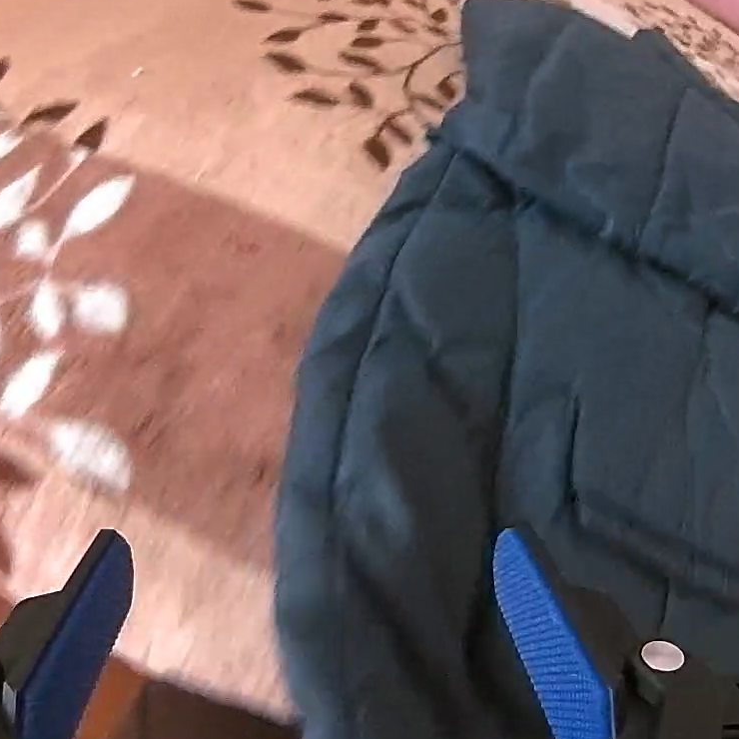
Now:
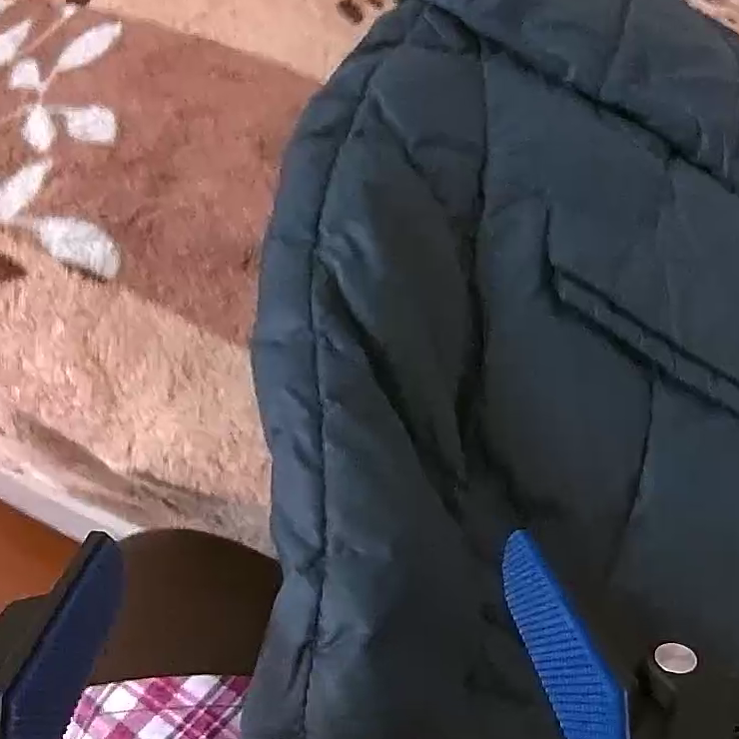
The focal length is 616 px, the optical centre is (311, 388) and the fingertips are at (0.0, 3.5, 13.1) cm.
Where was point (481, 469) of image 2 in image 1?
[486, 700]
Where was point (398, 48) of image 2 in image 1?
[426, 211]
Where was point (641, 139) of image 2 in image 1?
[679, 298]
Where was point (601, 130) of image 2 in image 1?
[637, 292]
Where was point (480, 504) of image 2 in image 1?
[486, 733]
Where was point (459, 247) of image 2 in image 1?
[479, 472]
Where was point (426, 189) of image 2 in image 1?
[448, 403]
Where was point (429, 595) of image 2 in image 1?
out of view
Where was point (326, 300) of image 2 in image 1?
[345, 558]
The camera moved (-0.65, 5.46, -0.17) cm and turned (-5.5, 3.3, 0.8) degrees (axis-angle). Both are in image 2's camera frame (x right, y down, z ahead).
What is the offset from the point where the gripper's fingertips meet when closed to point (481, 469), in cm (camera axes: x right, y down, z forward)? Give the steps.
In image 1: (486, 700)
Lens distortion: too large to triangulate
Depth by eye ≈ 17.6 cm
Right of the camera ≈ 5.0 cm
Down from the camera ≈ 2.4 cm
Offset = (right, down, depth) - fingertips = (5.0, 2.4, 17.6) - (0.0, 3.5, 13.1) = (5.0, -1.1, 4.5) cm
Between the fingers? no
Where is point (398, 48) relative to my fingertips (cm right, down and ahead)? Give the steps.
In image 1: (426, 211)
Lens distortion: too large to triangulate
Depth by eye ≈ 24.1 cm
Right of the camera ≈ 3.9 cm
Down from the camera ≈ -15.1 cm
Offset = (right, down, depth) - fingertips = (3.9, -15.1, 24.1) - (0.0, 3.5, 13.1) = (3.9, -18.6, 11.0) cm
Between the fingers? no
